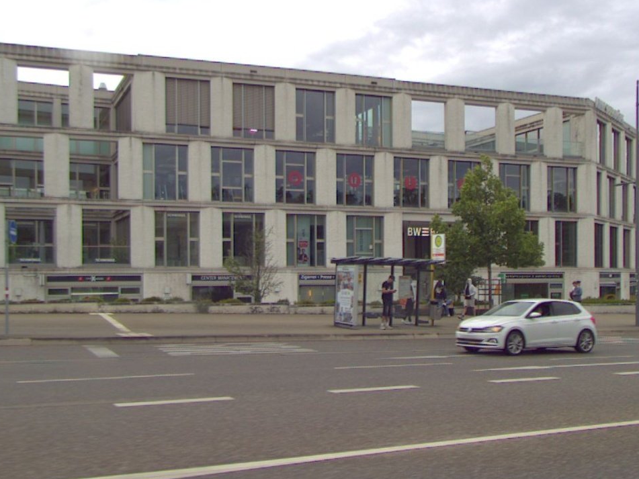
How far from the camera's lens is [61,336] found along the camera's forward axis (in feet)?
55.2

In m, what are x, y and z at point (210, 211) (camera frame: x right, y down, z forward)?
(-6.85, -1.63, 41.20)

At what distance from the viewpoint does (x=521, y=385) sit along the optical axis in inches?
388

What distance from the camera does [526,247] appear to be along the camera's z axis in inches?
1008

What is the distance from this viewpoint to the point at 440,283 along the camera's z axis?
103 ft

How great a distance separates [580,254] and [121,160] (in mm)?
34238

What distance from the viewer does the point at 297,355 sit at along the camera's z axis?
15299 millimetres

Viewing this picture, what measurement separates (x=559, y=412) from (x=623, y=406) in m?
1.01

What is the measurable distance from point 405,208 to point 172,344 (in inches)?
1230

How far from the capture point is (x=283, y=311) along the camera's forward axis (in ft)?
94.9

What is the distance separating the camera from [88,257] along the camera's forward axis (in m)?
39.0

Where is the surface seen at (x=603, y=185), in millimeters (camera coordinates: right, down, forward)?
(22846, -4155, 55038)

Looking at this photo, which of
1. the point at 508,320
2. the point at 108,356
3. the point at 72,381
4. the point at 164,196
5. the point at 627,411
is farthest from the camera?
the point at 164,196

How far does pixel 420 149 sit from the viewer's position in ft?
153

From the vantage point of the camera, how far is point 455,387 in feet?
31.6

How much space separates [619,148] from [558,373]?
53.6 meters

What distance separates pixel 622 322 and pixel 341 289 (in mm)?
13175

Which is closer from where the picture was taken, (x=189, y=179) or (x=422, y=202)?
(x=189, y=179)

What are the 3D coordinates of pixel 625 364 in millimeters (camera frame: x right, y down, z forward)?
(5954, 2351, 13103)

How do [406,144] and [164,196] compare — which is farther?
[406,144]

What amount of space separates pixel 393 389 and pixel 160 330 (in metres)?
11.1

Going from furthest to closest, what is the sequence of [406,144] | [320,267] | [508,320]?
[406,144] > [320,267] > [508,320]

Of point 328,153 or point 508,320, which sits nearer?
point 508,320
